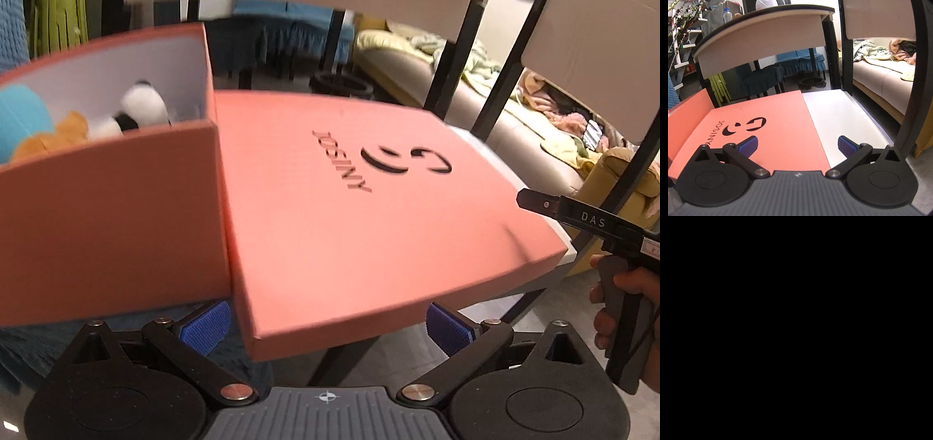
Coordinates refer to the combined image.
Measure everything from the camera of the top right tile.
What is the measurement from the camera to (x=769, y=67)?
1139 millimetres

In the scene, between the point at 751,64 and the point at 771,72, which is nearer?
the point at 771,72

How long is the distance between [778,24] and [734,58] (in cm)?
25.6

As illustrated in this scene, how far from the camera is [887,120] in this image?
27.34 inches

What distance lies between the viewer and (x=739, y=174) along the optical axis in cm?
5.0

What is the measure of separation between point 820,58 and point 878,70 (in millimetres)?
1118

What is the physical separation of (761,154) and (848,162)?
126 millimetres

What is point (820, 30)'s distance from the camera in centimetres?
45.1

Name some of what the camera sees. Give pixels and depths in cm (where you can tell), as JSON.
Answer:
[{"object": "lid", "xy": [774, 131], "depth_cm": 20.0}, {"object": "blue textured cover", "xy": [671, 90]}, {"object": "white seat", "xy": [842, 120], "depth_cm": 27.2}]

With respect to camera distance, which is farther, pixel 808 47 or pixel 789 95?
pixel 808 47

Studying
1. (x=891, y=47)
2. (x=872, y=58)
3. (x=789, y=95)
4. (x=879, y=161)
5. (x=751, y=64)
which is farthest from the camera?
(x=751, y=64)

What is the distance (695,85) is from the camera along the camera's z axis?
1.844 m

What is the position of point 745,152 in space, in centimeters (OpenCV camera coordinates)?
(-4.7, 4.0, 9.9)

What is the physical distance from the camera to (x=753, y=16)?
0.338m

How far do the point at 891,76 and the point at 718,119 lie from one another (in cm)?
84.5

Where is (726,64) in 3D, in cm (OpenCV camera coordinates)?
(-35.2, -21.2, 51.0)

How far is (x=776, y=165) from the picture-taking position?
13.5 centimetres

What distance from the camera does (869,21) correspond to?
18.3cm
